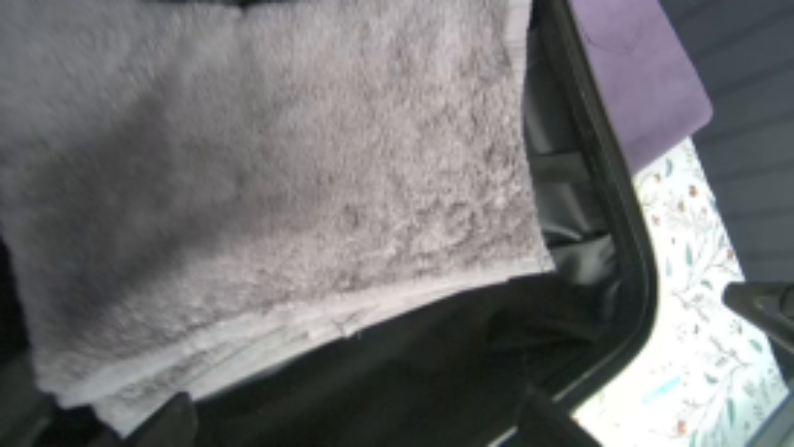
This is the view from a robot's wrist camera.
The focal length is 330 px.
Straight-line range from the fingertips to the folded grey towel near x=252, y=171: 14 cm.
